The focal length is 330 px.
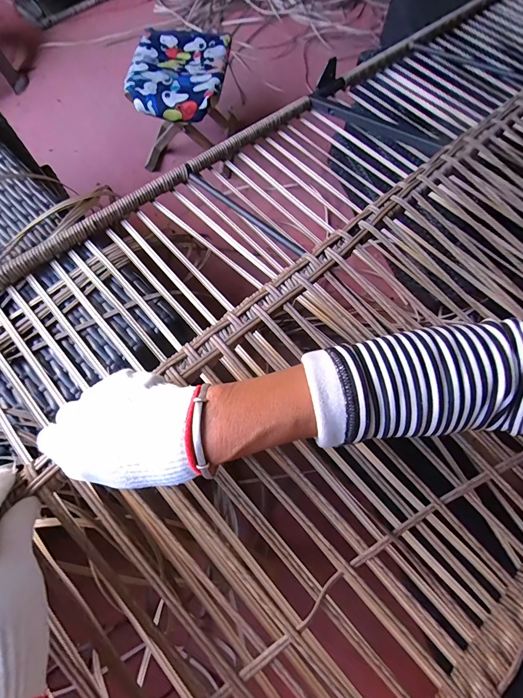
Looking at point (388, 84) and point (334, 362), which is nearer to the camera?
point (334, 362)

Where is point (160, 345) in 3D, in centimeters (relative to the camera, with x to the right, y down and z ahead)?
(-12.0, -0.4, 39.7)

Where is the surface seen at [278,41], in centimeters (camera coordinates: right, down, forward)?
(6.7, -118.7, 129.2)

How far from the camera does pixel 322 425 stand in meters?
0.219

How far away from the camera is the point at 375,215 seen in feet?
1.279

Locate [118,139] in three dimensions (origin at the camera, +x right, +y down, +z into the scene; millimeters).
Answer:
(-461, -675, 1078)

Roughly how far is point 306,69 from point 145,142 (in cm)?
66.4

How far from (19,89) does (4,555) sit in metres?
1.561

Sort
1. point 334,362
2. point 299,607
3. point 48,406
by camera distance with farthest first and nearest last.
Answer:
1. point 48,406
2. point 299,607
3. point 334,362

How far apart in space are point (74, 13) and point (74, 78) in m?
0.370

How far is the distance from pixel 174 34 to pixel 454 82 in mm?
735

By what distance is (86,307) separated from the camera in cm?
41.0

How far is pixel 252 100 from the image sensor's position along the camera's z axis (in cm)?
118.3

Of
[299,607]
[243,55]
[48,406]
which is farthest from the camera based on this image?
[243,55]

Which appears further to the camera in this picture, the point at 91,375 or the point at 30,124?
the point at 30,124

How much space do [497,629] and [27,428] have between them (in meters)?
0.489

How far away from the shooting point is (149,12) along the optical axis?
1.376 meters

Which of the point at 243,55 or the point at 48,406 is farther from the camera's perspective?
the point at 243,55

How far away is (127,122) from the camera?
109.4 centimetres

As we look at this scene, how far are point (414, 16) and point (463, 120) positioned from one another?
0.338m

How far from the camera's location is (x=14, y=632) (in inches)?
7.70

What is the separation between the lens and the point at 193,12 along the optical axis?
1.334 m

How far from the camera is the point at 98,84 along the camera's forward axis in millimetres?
1182
